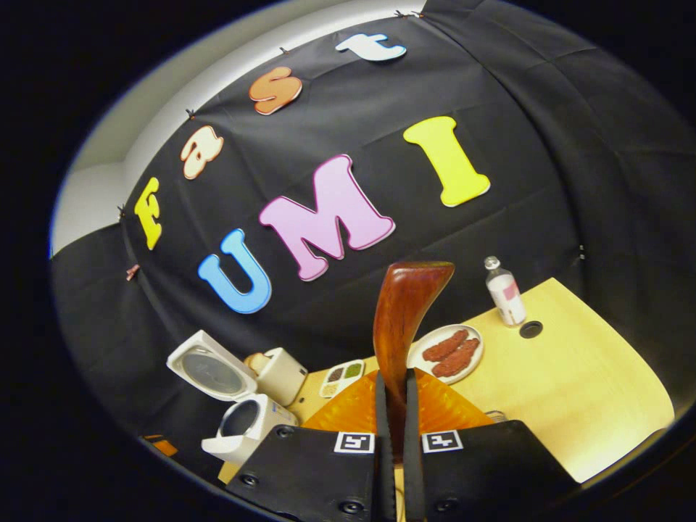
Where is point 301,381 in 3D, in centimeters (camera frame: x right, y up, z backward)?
(-18.8, -48.7, -72.8)

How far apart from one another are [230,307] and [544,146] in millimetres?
1309

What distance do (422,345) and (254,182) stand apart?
2.476 ft

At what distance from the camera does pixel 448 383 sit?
1.205ft

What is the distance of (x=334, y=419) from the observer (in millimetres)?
81

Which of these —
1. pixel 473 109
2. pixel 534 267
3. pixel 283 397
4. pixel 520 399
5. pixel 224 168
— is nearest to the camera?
pixel 520 399

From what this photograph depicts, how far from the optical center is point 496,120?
0.471 meters

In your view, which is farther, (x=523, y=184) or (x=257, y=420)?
(x=523, y=184)

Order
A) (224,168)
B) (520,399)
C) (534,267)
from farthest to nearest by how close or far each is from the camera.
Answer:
(224,168) → (534,267) → (520,399)

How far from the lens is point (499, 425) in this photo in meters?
0.050

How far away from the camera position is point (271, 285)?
784 millimetres

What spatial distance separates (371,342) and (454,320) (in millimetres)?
294

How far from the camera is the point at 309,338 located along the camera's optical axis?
81.2 centimetres

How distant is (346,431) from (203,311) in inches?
40.22

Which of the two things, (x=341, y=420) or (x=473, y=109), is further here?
(x=473, y=109)

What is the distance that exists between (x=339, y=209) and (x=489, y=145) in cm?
49.6

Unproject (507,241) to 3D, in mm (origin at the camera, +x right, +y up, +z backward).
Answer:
(457, 70, -558)

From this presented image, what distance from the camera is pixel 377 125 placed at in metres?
0.567

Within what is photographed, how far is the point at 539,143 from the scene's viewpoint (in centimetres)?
44.6

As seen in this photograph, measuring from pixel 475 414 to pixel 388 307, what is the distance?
7.1 centimetres

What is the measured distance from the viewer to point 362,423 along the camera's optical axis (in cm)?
7.6

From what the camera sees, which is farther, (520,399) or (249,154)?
(249,154)

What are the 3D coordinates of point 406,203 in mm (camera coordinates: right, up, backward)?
(156, 181, -607)
